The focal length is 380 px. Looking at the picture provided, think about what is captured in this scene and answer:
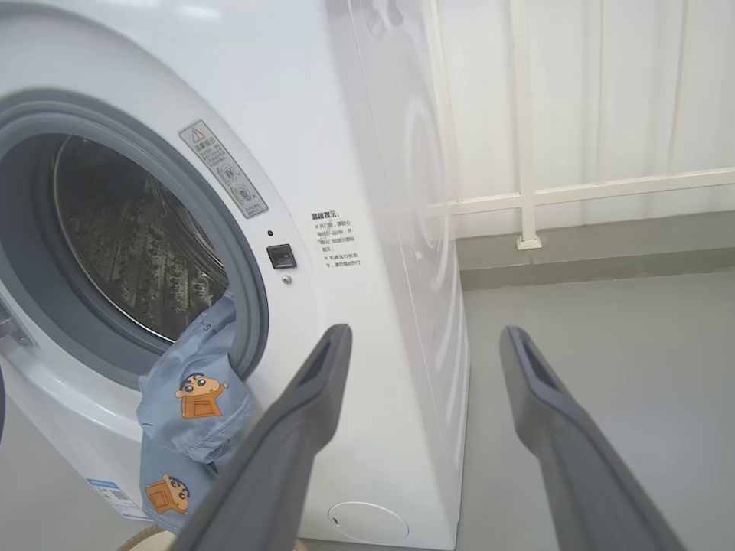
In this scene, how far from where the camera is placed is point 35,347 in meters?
0.524

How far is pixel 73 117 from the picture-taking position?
35.5cm

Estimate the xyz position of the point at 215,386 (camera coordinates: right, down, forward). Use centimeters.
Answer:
(-15.9, 11.8, 41.4)

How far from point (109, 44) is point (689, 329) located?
1041 mm

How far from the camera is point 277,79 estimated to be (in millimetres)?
259

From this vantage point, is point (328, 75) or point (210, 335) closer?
point (328, 75)

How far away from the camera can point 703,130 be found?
3.026 ft

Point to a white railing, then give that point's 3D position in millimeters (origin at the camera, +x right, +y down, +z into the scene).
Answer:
(615, 184), at (715, -268, 1024)

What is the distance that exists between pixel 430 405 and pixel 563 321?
2.118 feet

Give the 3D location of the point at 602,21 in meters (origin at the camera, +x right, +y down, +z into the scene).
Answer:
(0.578, -0.629, 0.892)

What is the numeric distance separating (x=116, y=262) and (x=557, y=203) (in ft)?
3.545

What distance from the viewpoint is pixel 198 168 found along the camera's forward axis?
338 millimetres

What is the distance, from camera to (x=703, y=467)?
48.0cm

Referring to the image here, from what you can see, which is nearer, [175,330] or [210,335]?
[210,335]

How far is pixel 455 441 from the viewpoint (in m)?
0.558

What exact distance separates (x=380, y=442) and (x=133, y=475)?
431 millimetres

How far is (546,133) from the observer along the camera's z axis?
1.050 meters

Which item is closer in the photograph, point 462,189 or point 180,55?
point 180,55
